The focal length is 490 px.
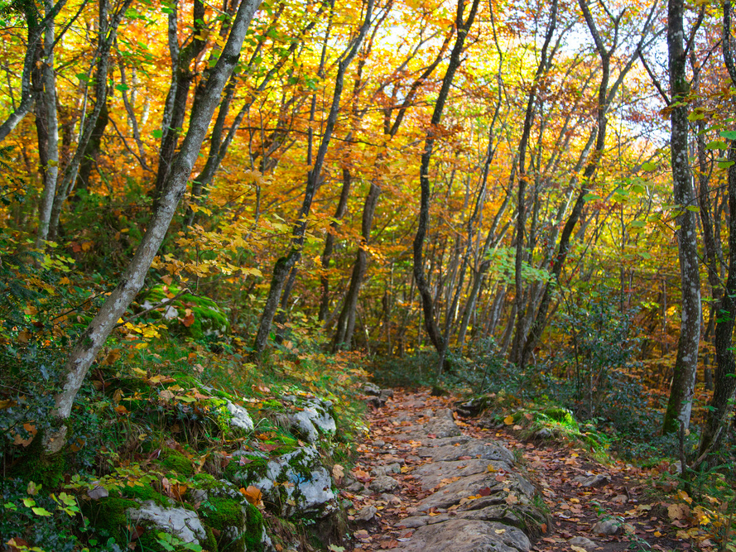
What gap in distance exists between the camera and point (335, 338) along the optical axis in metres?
14.3

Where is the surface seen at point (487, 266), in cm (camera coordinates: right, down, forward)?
(312, -24, 1284)

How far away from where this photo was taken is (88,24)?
9.11 meters

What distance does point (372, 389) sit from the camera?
10.8 meters

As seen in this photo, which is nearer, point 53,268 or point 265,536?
point 265,536

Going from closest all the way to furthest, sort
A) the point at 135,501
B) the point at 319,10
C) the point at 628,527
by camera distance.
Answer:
the point at 135,501
the point at 628,527
the point at 319,10

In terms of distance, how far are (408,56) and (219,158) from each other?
645 cm

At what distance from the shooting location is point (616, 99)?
14.1m

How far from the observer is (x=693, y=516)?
13.2 ft

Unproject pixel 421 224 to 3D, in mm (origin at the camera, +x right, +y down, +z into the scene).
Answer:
(1204, -1148, 10966)

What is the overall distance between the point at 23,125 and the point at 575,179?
12.4m

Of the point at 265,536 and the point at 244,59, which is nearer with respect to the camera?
the point at 265,536

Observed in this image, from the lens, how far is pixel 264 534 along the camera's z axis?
10.6 ft

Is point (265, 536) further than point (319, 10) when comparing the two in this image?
No

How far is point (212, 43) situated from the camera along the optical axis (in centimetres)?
844

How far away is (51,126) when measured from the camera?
18.6ft

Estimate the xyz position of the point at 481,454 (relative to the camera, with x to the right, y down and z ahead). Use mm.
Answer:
(1296, 2041, 5598)

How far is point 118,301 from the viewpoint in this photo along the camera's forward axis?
296 centimetres

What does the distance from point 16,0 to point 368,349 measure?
1333 centimetres

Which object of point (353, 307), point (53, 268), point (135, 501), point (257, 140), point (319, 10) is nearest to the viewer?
point (135, 501)

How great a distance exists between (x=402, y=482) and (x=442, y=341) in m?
6.90

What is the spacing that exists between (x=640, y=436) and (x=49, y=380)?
7703 millimetres

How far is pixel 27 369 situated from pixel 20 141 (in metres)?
8.62
